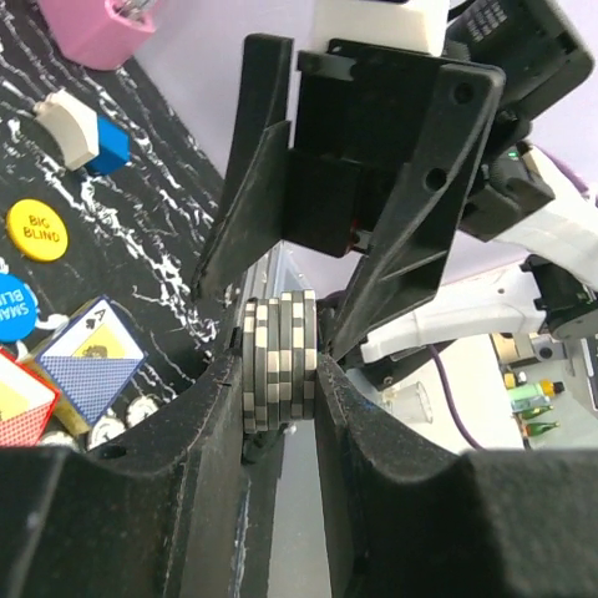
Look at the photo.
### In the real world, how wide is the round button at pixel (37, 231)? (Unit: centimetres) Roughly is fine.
5cm

